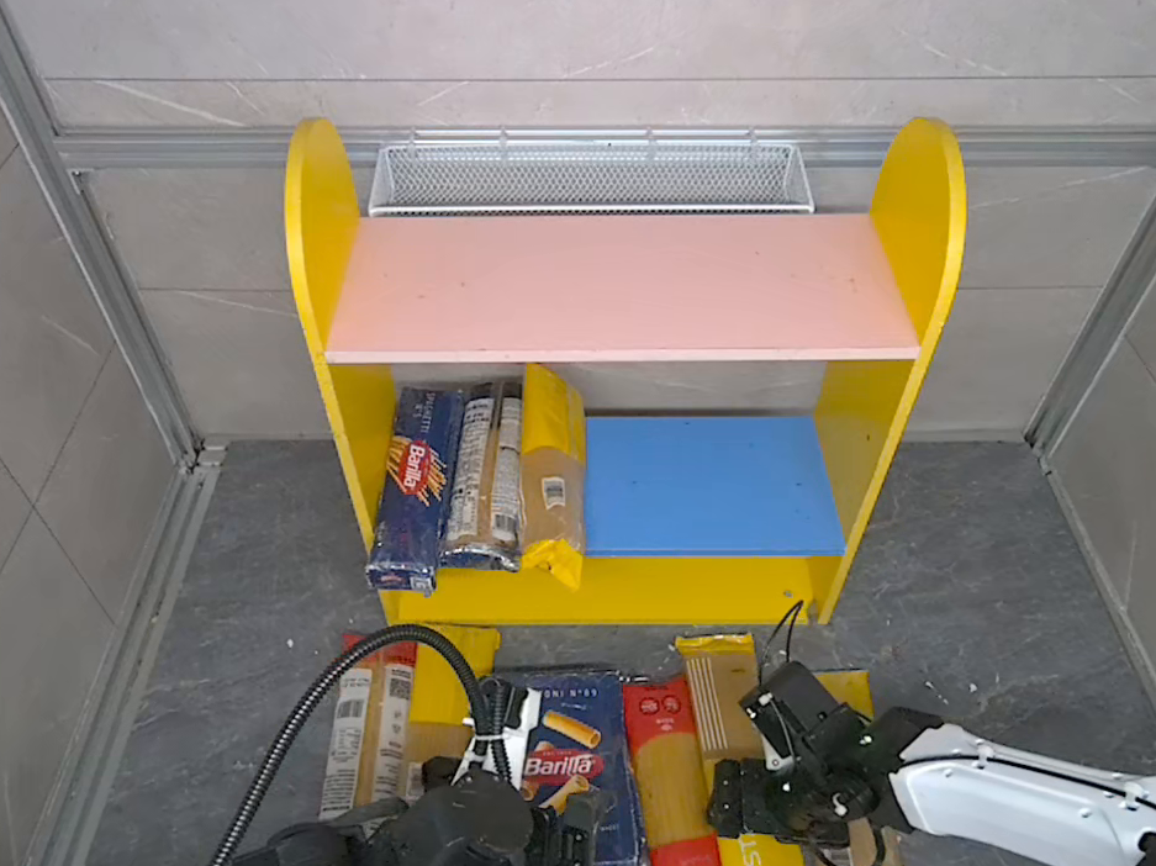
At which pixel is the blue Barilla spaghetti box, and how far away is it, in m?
(411, 517), 0.914 m
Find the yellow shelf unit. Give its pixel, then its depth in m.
(777, 352), 0.732 m
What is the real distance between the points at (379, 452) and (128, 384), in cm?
40.2
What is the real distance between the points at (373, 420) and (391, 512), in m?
0.14
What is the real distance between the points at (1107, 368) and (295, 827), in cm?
110.5
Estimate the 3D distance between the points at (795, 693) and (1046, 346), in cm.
71.3
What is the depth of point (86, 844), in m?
0.89
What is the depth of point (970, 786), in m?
0.57
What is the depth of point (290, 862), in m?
0.51
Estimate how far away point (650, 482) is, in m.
0.99
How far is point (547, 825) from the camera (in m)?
0.62
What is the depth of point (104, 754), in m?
0.97
